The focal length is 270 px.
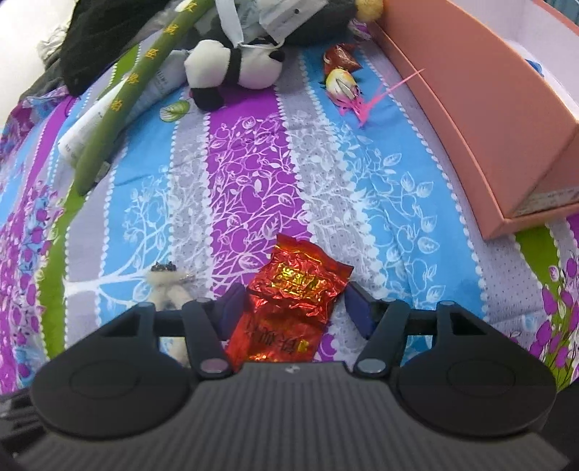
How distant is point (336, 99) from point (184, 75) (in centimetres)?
21.1

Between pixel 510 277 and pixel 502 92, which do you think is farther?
pixel 510 277

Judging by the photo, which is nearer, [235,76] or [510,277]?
[510,277]

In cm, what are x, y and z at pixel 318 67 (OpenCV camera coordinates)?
(3.0, -18.8, 28.3)

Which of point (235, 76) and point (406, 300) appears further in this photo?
point (235, 76)

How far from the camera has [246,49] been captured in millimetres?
234

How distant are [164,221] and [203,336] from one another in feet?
0.592

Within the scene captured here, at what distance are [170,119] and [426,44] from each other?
0.285 meters

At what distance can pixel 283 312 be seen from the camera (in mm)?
139

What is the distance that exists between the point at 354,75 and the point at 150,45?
1.374ft

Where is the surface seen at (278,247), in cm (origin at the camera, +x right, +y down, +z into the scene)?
(-0.9, 1.3, 15.6)

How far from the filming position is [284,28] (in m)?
0.215

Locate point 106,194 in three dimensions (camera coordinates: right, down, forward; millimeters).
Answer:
(-206, -33, 244)

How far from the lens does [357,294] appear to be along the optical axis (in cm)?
11.5

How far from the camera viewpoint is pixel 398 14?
20.0cm

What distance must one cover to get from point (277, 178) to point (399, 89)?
0.533 ft

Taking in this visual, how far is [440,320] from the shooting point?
0.073 meters

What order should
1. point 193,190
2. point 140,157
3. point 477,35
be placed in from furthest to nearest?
point 140,157, point 193,190, point 477,35

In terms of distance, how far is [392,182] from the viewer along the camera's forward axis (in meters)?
0.191

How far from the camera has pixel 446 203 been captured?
0.172 meters

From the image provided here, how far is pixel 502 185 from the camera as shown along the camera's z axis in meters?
0.132

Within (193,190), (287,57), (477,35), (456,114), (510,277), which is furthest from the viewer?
(287,57)

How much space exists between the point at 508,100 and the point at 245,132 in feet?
0.719
